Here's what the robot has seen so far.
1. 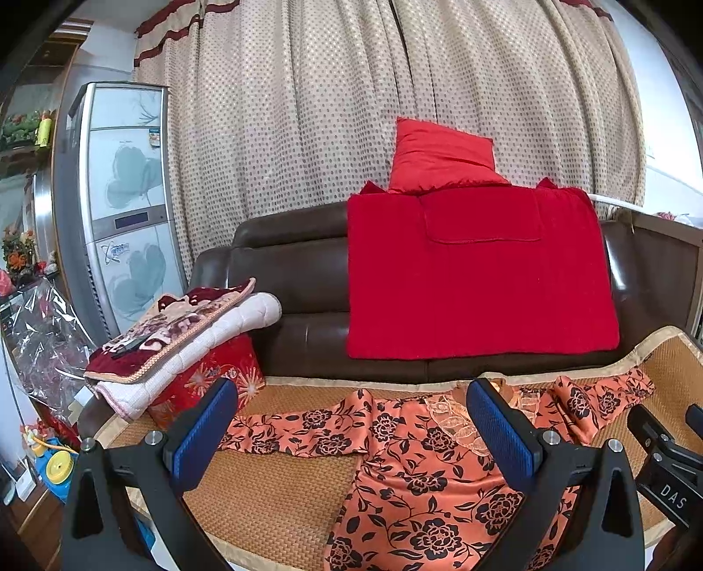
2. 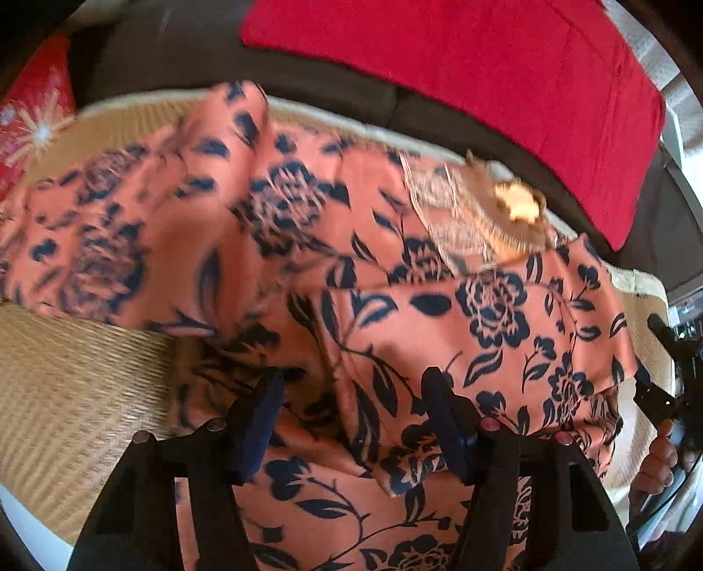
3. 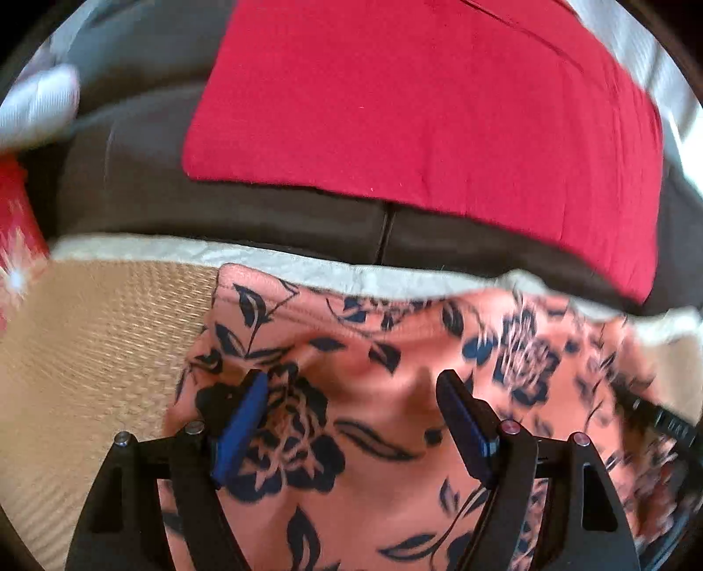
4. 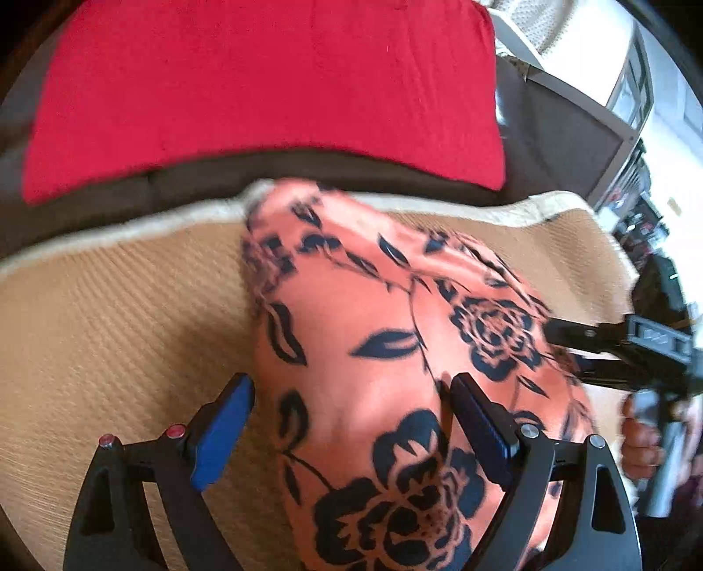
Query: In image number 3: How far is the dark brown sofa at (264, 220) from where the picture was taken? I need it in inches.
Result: 11.0
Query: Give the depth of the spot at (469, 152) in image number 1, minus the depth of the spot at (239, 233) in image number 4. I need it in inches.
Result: 22.2
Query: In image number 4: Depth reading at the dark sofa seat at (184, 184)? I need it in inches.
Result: 11.2
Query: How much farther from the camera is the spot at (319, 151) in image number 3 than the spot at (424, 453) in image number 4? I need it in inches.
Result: 6.3
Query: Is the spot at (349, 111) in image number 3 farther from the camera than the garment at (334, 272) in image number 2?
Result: Yes
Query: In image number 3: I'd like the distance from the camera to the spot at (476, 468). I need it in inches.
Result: 2.8
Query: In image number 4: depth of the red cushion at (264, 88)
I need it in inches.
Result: 10.4
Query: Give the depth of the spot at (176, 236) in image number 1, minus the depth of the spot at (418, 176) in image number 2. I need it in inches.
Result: 33.1
